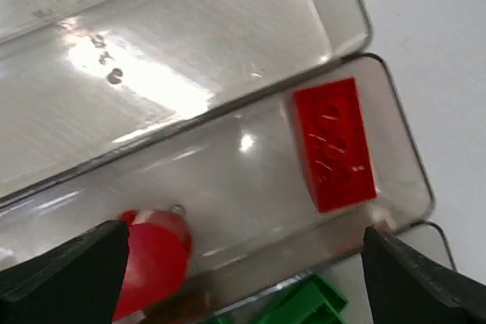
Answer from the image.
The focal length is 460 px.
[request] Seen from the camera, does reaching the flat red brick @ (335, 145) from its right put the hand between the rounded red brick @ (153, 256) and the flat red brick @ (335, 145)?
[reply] no
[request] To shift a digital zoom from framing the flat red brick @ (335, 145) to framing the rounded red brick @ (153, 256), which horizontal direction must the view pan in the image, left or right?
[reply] left
